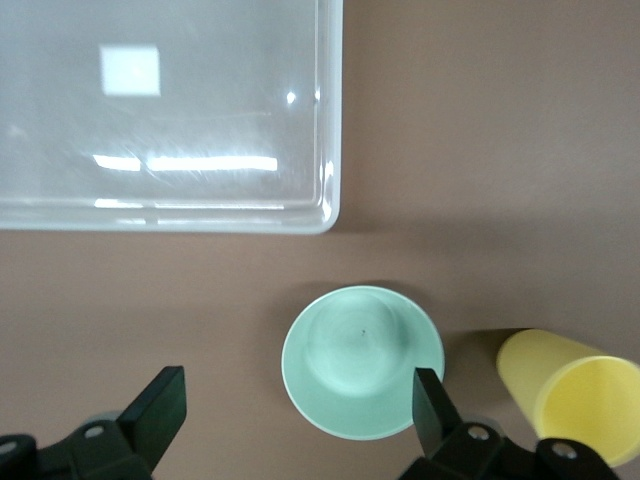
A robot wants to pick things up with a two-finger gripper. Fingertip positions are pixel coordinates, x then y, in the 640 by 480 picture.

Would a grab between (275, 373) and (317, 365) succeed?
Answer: Yes

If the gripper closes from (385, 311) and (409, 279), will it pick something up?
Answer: Yes

